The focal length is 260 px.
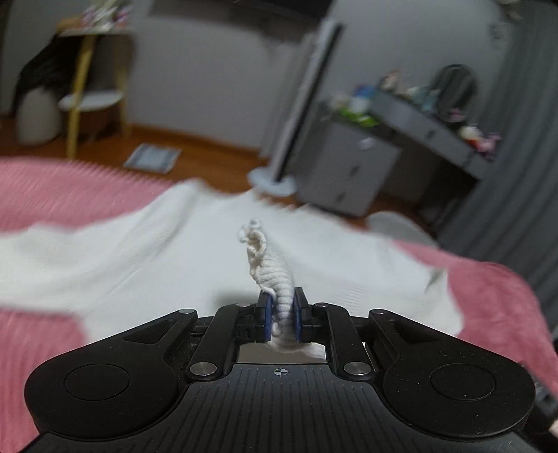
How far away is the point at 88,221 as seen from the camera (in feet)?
0.825

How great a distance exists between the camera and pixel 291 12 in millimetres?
1069

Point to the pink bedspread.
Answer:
(45, 195)

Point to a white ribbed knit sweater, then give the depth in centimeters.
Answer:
[146, 258], 21.9 centimeters

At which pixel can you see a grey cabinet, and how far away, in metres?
[349,167], 1.316 metres

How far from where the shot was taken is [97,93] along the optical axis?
113.8 cm

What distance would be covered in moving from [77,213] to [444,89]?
79.98 inches

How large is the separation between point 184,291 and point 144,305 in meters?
0.039

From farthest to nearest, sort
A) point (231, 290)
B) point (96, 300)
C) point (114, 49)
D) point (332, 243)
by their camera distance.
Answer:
point (114, 49), point (332, 243), point (231, 290), point (96, 300)

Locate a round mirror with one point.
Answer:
(453, 91)

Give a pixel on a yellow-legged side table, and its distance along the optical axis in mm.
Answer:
(87, 98), 1062 mm

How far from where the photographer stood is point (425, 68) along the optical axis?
4.211ft

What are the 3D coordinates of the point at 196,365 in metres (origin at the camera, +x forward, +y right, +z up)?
(0.062, -0.023, -0.037)

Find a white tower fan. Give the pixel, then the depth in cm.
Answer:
[300, 105], 125.6 cm

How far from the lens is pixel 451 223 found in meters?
1.664

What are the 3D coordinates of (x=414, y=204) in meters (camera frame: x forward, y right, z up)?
(2.075, 1.184, 0.228)

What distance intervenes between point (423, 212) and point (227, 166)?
1647 millimetres

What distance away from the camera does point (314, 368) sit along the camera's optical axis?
0.062 meters

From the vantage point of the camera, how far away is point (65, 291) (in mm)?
160

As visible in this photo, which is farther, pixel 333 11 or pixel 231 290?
pixel 333 11

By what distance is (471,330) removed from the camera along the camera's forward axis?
13.22 inches

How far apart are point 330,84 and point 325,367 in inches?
63.71

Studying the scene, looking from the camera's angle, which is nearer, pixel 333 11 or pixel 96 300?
pixel 96 300
